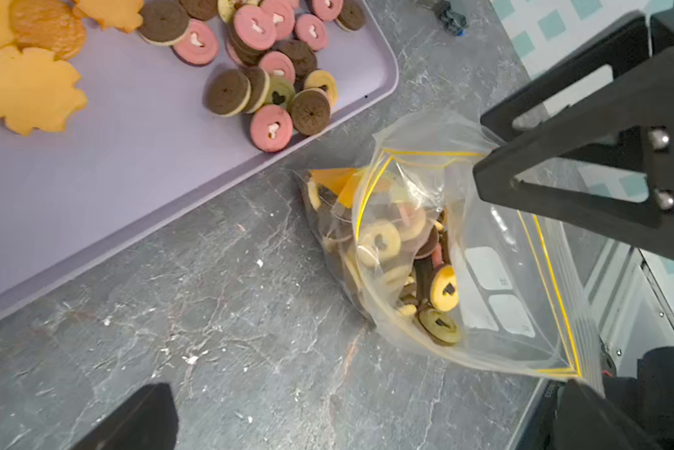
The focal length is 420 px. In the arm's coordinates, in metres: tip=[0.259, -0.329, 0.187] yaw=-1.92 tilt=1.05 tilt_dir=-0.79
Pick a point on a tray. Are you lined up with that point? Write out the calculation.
Tray: at (341, 70)
Spot straight below the gripper: (166, 393)
Offset right in the picture ≈ 0.099 m
Offset up in the picture ≈ 0.234 m
Picture right, in the arm's axes = (cos(yaw), sin(yaw)) = (cos(-1.92), sin(-1.92)) = (-0.342, -0.940)
Picture up, in the arm's axes = (-sin(yaw), cos(yaw)) = (0.940, -0.342)
Move = offset right * picture right + offset up * picture up = 0.099 * (-0.342, -0.940) + 0.234 * (0.940, -0.342) = (0.186, -0.173) m
Goal = tip + move = (0.259, -0.329) + (0.186, -0.173) = (0.445, -0.502) m
Length of the move = sqrt(0.186^2 + (-0.173)^2) = 0.254 m
Lined up (within 0.02 m)? 0.254 >= 0.02, so no
